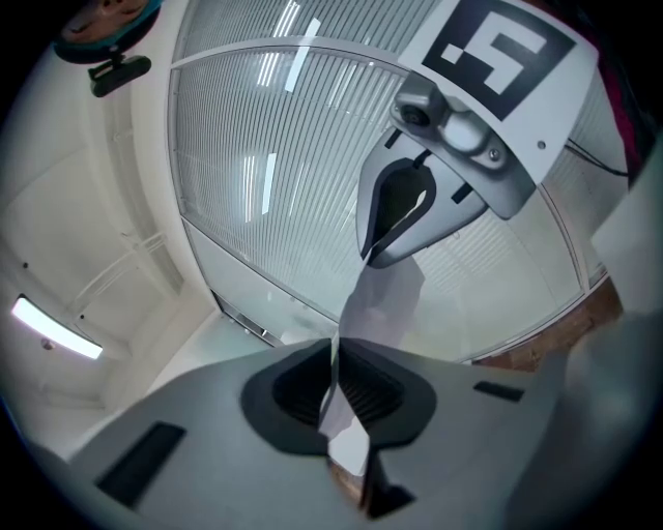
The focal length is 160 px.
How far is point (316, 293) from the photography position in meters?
0.791

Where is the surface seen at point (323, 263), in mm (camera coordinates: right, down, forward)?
(-42, 0, 644)

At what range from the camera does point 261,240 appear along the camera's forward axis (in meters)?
0.687

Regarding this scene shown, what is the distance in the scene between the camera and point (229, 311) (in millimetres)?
1878

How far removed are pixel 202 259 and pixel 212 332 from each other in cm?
129.5

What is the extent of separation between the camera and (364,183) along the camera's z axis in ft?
0.382

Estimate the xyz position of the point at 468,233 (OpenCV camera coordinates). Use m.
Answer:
(0.370, -0.083, 0.347)

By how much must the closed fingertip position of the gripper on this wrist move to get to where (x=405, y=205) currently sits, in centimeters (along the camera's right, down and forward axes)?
(5.7, -10.6, 1.9)

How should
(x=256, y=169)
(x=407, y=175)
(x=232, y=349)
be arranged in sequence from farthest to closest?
(x=232, y=349) > (x=256, y=169) > (x=407, y=175)

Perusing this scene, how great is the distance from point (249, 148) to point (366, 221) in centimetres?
57.3

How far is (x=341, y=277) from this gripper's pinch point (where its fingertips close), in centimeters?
55.3

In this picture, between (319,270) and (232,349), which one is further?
(232,349)

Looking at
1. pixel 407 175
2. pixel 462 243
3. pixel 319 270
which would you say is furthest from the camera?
pixel 319 270

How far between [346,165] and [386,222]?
1.141 ft

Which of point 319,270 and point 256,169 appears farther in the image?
point 319,270

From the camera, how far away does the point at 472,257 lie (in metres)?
0.379

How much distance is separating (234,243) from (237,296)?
67.2cm

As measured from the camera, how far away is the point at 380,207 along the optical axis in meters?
0.122

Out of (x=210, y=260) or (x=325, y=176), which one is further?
(x=210, y=260)

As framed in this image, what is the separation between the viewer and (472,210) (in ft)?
0.218

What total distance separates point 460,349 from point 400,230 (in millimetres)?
997

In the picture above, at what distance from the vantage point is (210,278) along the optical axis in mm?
1262

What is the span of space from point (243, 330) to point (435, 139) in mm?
2478

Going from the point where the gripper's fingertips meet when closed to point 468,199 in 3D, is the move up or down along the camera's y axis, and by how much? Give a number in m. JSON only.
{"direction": "up", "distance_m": 0.089}

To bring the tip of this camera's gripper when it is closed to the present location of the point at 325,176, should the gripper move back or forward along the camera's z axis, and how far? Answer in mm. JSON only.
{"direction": "forward", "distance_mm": 315}

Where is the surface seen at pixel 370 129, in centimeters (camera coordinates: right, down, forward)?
(9.0, -33.0, 31.1)

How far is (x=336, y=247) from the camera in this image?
57.5 cm
